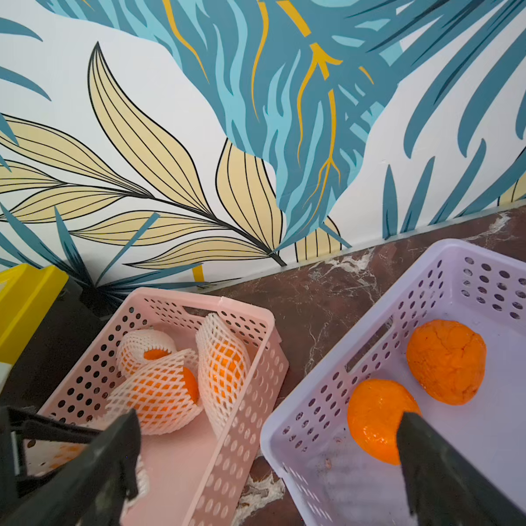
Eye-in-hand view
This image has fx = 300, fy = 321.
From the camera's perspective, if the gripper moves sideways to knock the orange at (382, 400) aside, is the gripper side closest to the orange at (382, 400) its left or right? right
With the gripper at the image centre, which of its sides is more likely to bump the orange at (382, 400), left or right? right
